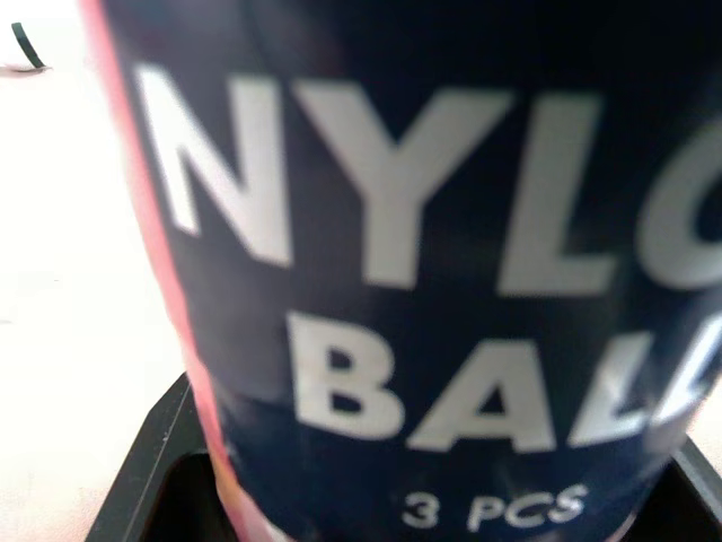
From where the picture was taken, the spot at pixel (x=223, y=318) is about 5.2 cm away.
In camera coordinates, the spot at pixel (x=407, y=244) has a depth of 4.3 cm.
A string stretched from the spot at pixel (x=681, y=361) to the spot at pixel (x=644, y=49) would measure 3.6 cm.
